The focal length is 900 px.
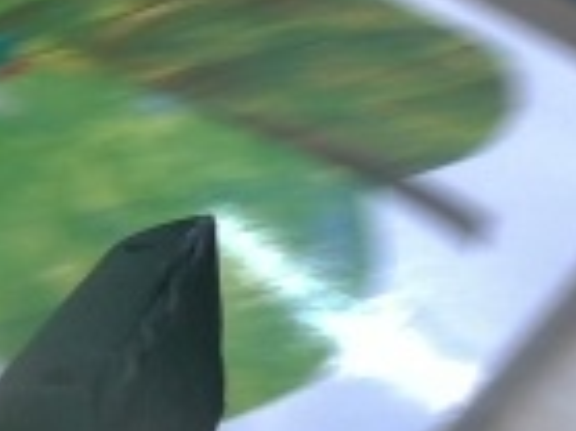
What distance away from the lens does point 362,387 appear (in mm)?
127

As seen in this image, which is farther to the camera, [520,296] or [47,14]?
[47,14]

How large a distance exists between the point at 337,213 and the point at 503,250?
0.087 ft

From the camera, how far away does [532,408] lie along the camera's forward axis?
130 mm

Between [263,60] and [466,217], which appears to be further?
[263,60]

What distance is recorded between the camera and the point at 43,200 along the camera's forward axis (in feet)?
0.510

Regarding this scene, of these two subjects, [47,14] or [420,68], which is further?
[47,14]

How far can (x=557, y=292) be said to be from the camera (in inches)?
5.01

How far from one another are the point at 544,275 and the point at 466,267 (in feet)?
0.038

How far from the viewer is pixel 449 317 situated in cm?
12.9

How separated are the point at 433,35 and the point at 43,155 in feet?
0.229

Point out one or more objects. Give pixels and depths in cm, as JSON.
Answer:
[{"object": "book", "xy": [72, 118], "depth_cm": 16.3}]

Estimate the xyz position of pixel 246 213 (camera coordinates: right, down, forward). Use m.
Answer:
(-0.006, 0.000, 0.144)

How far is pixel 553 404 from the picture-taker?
12.9cm

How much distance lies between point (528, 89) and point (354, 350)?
0.172ft

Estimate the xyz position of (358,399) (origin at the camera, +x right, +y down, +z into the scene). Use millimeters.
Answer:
(10, 26, 126)

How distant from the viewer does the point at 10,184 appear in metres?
0.159

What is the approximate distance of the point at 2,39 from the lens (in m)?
0.179
